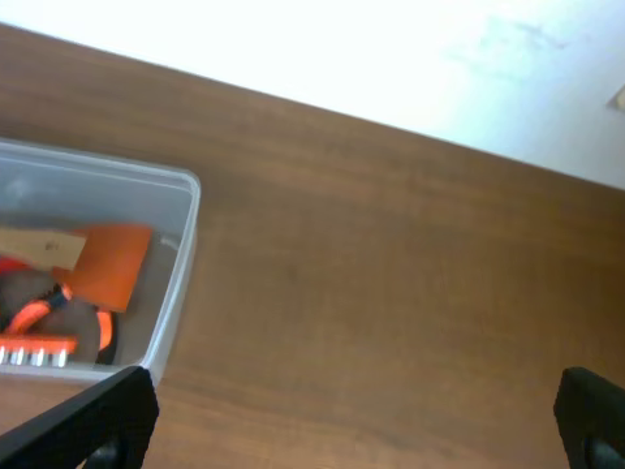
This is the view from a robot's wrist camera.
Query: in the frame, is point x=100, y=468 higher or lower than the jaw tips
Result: lower
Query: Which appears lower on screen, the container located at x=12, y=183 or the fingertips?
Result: the fingertips
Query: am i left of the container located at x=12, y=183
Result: no
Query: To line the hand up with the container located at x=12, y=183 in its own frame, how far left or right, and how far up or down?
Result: left 32.4 cm / down 5.0 cm
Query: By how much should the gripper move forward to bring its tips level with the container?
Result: 30.7 cm
